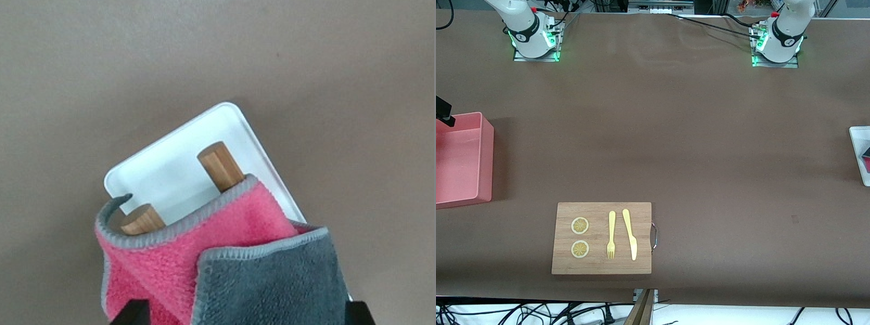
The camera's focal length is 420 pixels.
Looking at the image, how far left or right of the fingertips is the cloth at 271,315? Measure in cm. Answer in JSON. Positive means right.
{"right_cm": 0.9}
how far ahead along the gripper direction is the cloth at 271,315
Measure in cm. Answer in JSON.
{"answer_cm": 2.8}
